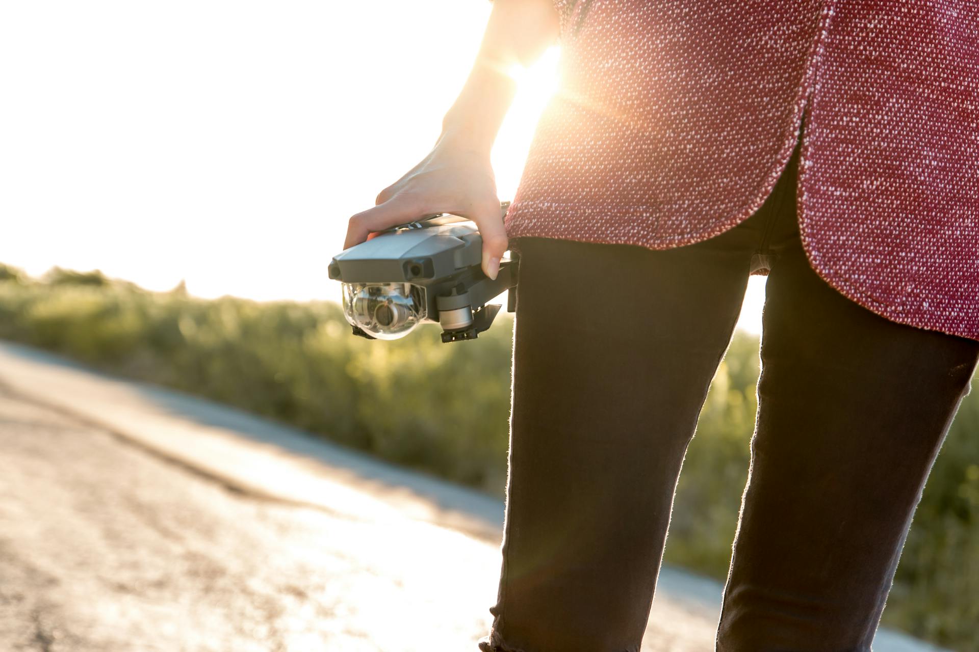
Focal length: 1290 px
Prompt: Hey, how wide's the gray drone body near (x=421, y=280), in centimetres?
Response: 7.7

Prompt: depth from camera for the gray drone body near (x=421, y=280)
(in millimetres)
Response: 797

